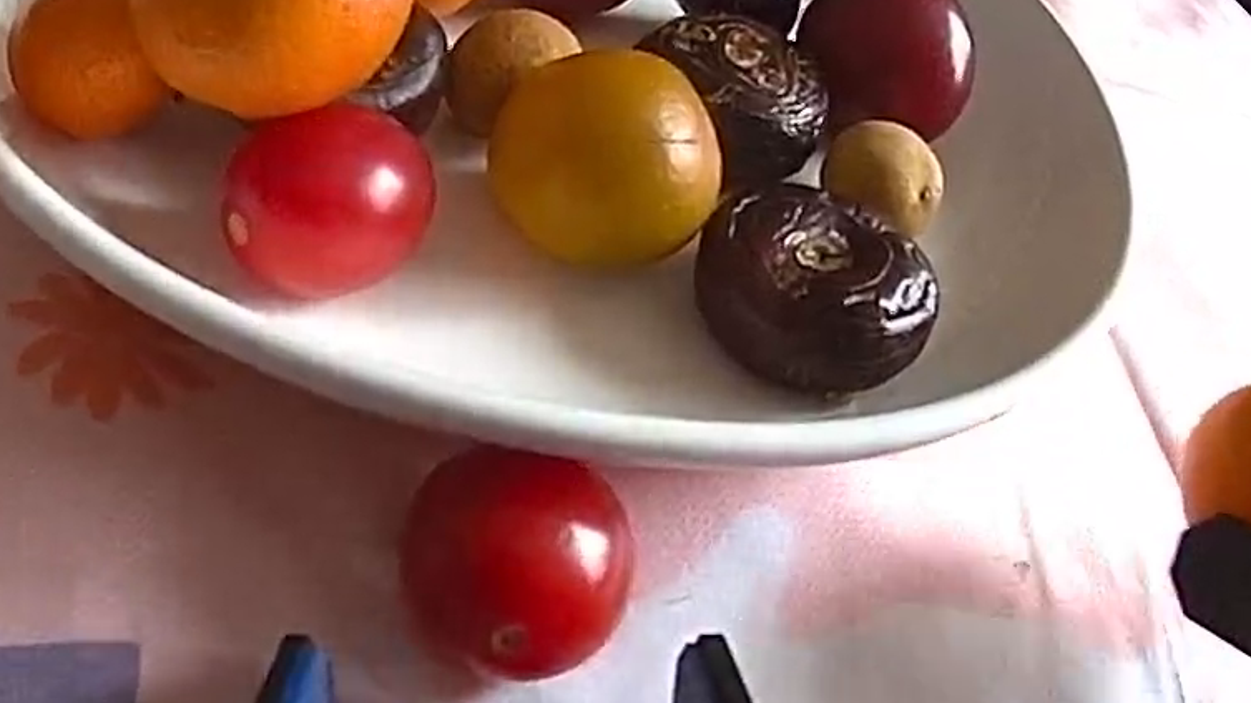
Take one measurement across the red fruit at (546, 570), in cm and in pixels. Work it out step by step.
Real span: about 3.0 cm
Endpoints: (398, 548), (633, 584)
Span in the image = sqrt((633 - 398)^2 + (584 - 548)^2) = 238 px
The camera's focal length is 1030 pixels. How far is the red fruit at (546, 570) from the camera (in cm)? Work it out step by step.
Depth = focal length * real span / span in the image = 1030 * 3.0 / 238 = 13.0 cm
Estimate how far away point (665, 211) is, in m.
0.156
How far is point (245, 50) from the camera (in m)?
0.124
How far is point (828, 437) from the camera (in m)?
0.122
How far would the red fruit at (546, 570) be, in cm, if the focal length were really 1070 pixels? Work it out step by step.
Depth = focal length * real span / span in the image = 1070 * 3.0 / 238 = 13.5 cm
